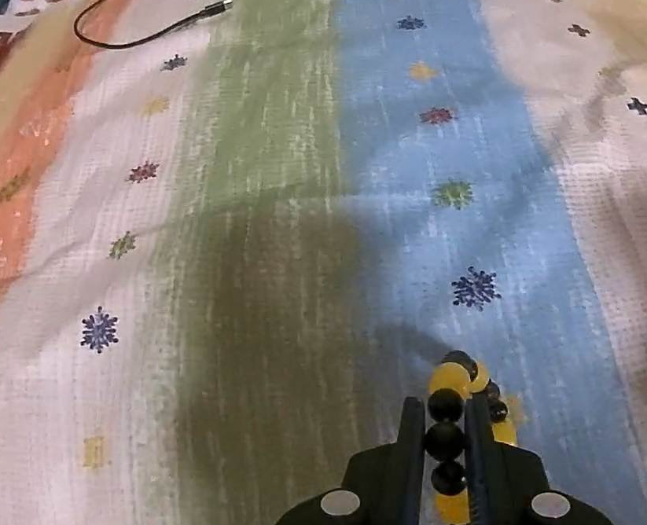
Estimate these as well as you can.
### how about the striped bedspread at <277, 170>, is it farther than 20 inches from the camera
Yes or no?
no

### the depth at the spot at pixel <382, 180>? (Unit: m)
0.255

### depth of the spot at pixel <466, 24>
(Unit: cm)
32.9

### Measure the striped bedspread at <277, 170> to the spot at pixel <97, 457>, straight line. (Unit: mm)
177

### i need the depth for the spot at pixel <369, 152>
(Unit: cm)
26.8

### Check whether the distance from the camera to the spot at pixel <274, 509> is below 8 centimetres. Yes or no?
no

